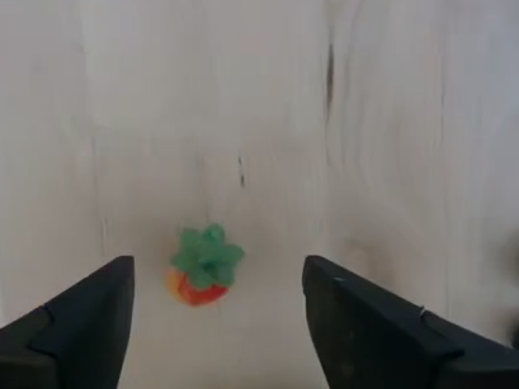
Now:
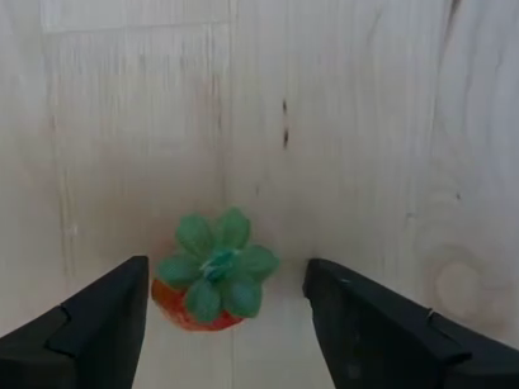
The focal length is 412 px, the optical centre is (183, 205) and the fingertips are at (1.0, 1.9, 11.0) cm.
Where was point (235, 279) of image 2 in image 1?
[218, 264]
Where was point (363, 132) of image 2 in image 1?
[288, 175]
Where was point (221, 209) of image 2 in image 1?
[206, 224]
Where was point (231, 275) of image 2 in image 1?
[215, 263]
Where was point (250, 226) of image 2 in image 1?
[225, 232]
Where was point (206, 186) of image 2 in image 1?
[195, 210]
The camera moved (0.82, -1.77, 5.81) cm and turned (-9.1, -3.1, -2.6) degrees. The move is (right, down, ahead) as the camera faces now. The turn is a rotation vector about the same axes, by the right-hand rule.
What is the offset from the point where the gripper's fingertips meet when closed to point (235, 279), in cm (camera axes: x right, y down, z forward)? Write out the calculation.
Match in image 1: (218, 264)
Lens distortion: small
Without the rotation = (218, 264) rotated by (9.1, 3.1, 2.6) degrees = (239, 200)
Shift in y = 200 − 279 = -79 px
Pixels from centre = 200 − 205 = -5 px
Depth = (focal length × move down − pixels from centre × move ahead) ÷ shift = (412 × (-1.77) − (-5) × 5.81) ÷ (-79) = (-729.24 − (-29.05)) ÷ (-79) = -700.19 ÷ (-79) = 8.9 cm
Right of the camera = (x − centre x) × depth ÷ focal length = (235 − 183) × 8.9 ÷ 412 = 1.1 cm
Down from the camera = (y − centre y) × depth ÷ focal length = (279 − 205) × 8.9 ÷ 412 = 1.6 cm
Offset = (right, down, depth) − fingertips = (1.1, 1.6, 8.9) − (1.0, 1.9, 11.0) = (0.1, -0.3, -2.1) cm
Between the fingers? maybe
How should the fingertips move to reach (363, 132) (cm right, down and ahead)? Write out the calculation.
Match in image 1: (288, 175)
Lens distortion: small
Without the rotation = (288, 175) rotated by (9.1, 3.1, 2.6) degrees = (318, 112)
Shift in x = 318 − 363 = -45 px
Pixels from centre = 318 − 183 = 135 px
Depth = (focal length × move right − pixels from centre × move ahead) ÷ shift = (412 × 0.82 − 135 × 5.81) ÷ (-45) = (337.84 − 784.35) ÷ (-45) = -446.51 ÷ (-45) = 9.9 cm
Right of the camera = (x − centre x) × depth ÷ focal length = (363 − 183) × 9.9 ÷ 412 = 4.3 cm
Down from the camera = (y − centre y) × depth ÷ focal length = (132 − 205) × 9.9 ÷ 412 = -1.8 cm
Offset = (right, down, depth) − fingertips = (4.3, -1.8, 9.9) − (1.0, 1.9, 11.0) = (3.3, -3.7, -1.1) cm
Between the fingers? no
